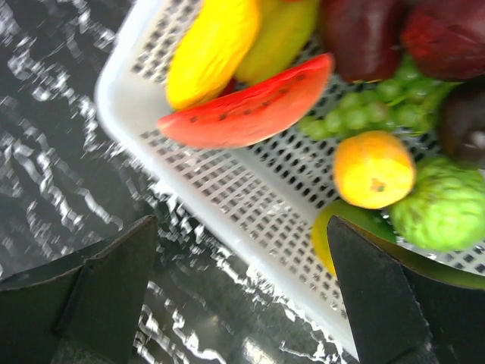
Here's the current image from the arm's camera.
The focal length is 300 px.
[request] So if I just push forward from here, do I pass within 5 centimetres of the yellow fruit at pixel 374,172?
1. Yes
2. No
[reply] 2
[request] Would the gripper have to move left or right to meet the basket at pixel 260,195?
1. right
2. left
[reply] 1
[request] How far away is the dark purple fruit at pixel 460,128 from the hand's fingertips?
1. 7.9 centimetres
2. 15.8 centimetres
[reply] 2
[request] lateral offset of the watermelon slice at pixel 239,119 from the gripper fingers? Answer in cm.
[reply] Left 0.3 centimetres.
